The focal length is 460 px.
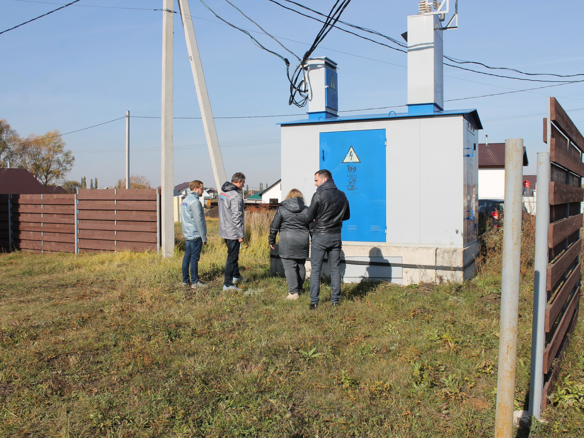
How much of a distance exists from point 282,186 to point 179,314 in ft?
10.8

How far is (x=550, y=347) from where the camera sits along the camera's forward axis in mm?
2881

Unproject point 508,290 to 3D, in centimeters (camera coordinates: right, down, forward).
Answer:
(99, 33, 213)

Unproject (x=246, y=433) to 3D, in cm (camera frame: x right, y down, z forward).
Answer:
(-29, 138, 296)

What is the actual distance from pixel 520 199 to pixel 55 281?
8041 millimetres

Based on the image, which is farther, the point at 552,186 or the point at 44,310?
the point at 44,310

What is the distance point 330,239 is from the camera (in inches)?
234

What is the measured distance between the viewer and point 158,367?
4.03 meters

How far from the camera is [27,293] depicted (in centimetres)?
719

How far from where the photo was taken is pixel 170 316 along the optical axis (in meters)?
5.58

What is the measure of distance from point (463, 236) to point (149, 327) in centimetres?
476

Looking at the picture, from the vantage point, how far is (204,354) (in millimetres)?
4290

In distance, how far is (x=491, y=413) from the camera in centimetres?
313

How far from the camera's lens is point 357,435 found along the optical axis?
9.63 feet

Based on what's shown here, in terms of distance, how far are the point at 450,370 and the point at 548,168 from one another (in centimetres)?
197

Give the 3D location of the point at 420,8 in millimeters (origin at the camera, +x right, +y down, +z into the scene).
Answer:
(2120, -3467, 7625)

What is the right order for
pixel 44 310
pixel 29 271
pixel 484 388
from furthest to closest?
pixel 29 271 → pixel 44 310 → pixel 484 388

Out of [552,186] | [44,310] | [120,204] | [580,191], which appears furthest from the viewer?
[120,204]

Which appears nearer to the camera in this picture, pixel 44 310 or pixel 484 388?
pixel 484 388

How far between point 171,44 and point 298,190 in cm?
545

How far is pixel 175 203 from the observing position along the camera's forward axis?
34773 mm

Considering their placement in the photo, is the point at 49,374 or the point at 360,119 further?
the point at 360,119

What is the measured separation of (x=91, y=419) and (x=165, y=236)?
7.26 meters
